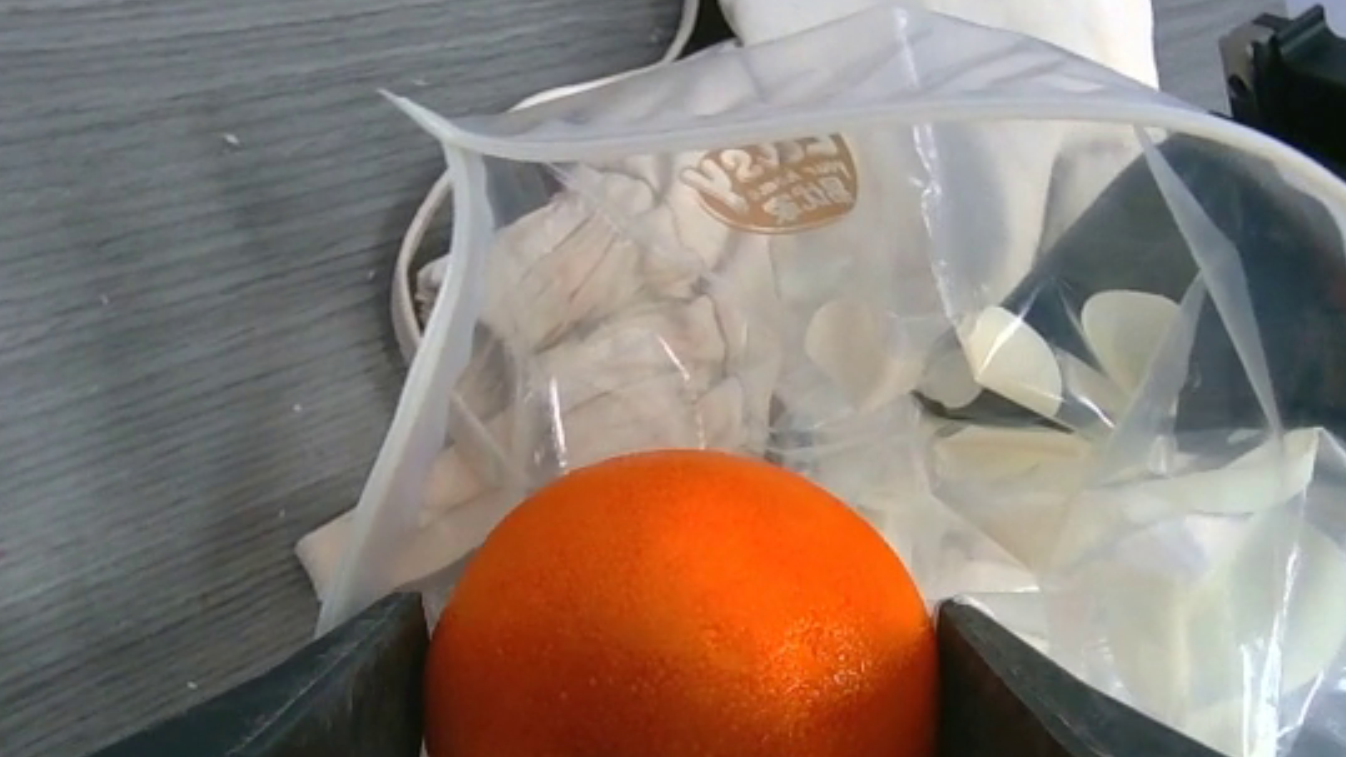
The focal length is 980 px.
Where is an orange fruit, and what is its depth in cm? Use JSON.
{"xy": [680, 680], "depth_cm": 11.3}
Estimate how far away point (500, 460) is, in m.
0.202
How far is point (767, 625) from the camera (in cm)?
11.5
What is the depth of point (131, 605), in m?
0.173
